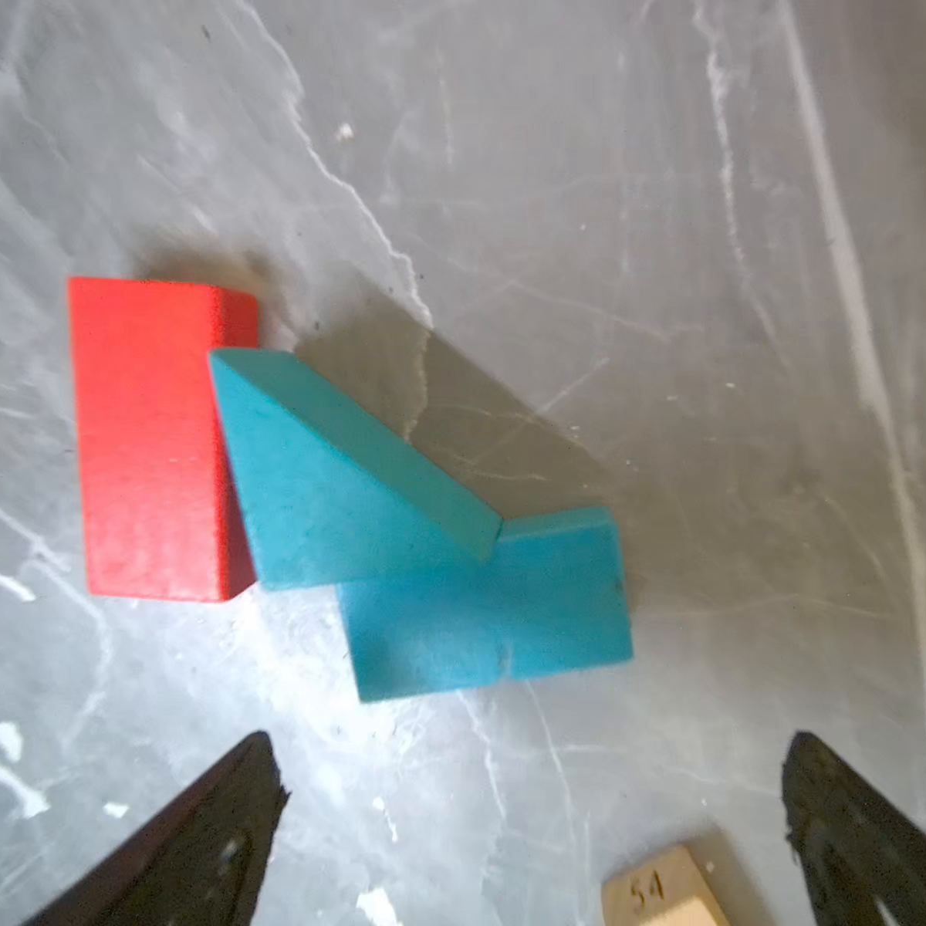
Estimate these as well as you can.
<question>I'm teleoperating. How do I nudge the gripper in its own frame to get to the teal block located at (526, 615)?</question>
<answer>Go 0.3 cm to the right, 1.4 cm up and 2.0 cm forward.</answer>
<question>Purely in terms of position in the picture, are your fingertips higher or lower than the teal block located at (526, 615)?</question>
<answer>The fingertips are lower in the picture.</answer>
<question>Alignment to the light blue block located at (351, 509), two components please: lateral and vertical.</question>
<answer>Move 2.9 cm to the left and 3.9 cm up.</answer>
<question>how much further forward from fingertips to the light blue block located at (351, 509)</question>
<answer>Roughly 1.7 cm ahead of the tips.</answer>
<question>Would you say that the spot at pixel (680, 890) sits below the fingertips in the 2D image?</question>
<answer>Yes.</answer>
